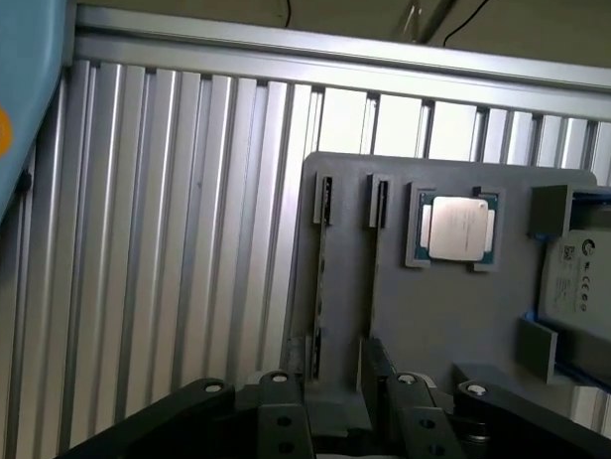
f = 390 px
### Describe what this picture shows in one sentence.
A black gripper reaches toward a grey board holding computer parts, set on a ridged silver metal surface.

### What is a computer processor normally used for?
It carries out the instructions and calculations that make a computer work.

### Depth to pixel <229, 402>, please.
3.8 inches

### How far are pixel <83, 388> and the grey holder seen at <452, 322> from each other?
10.9 inches

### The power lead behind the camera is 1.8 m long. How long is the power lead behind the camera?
The power lead is 1.8 m long.

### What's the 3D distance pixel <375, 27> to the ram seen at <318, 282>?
42.9 inches

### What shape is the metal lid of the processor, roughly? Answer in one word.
Square

